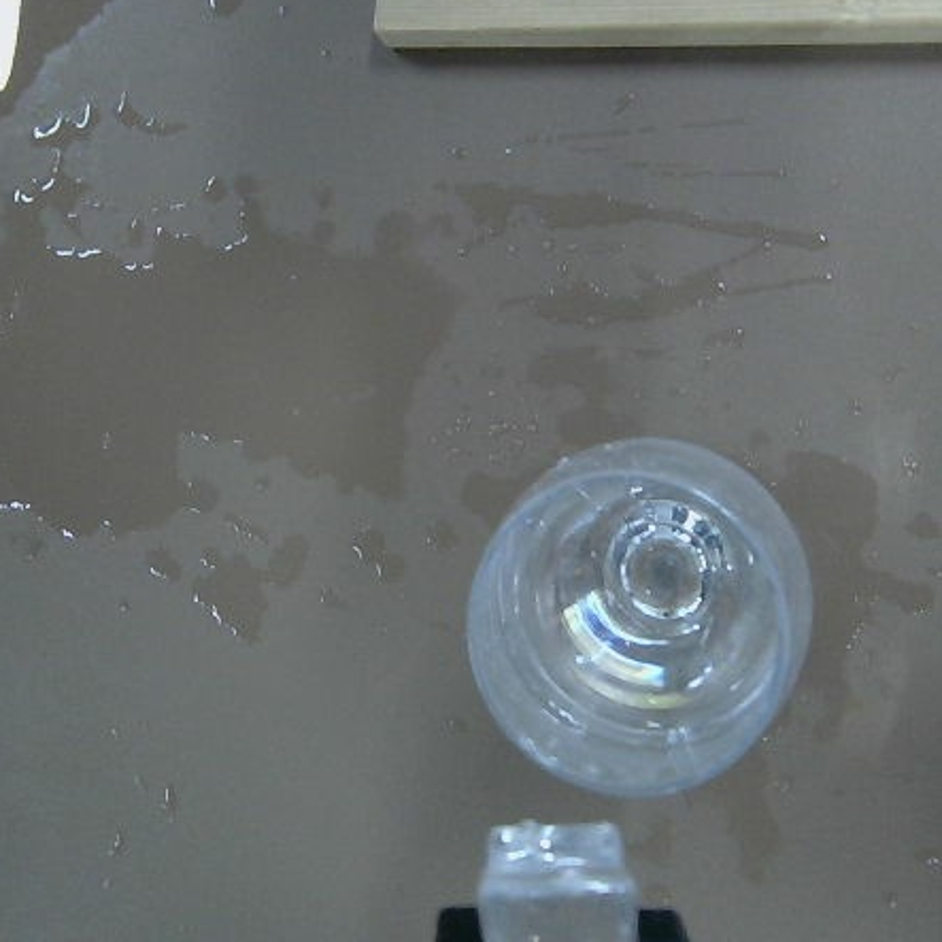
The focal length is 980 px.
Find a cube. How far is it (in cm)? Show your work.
Location: (560, 868)
Endpoints: (479, 881), (634, 881)
Size in the image = 634 − 479 = 155 px
Real size ≈ 2.6 cm
Depth = focal length × real size / size in the image = 980 × 2.6 / 155 = 16.4 cm
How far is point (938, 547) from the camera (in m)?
0.353
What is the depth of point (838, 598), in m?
0.361
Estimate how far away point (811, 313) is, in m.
0.368
